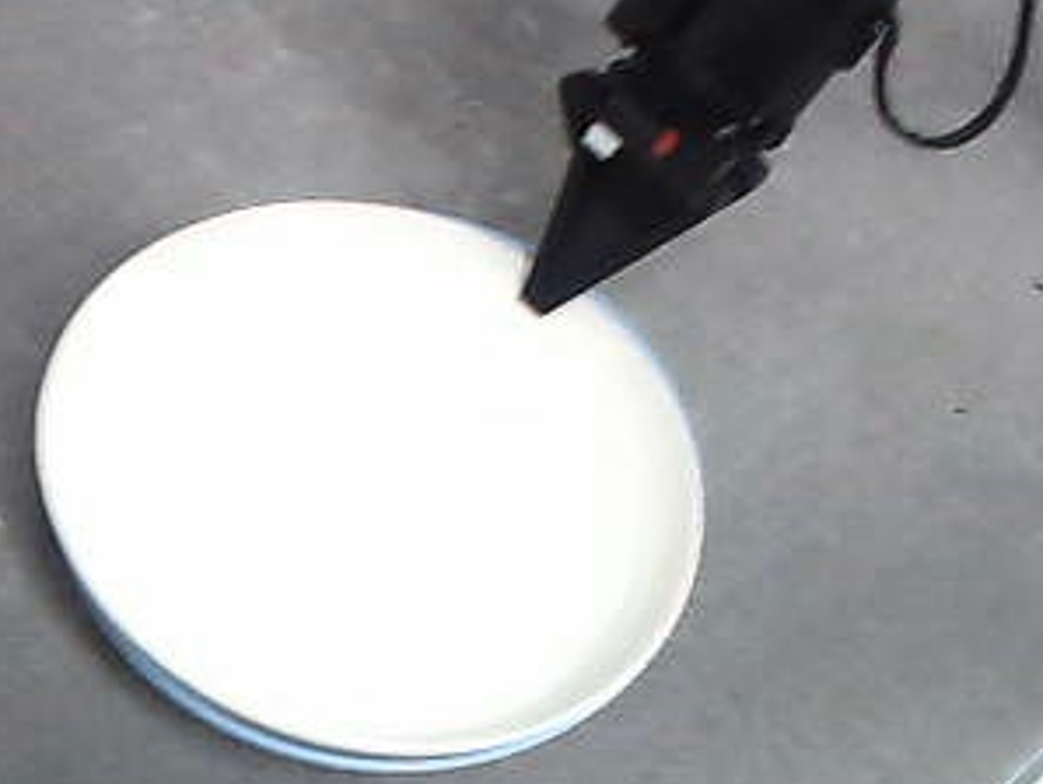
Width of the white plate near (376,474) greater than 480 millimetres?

No

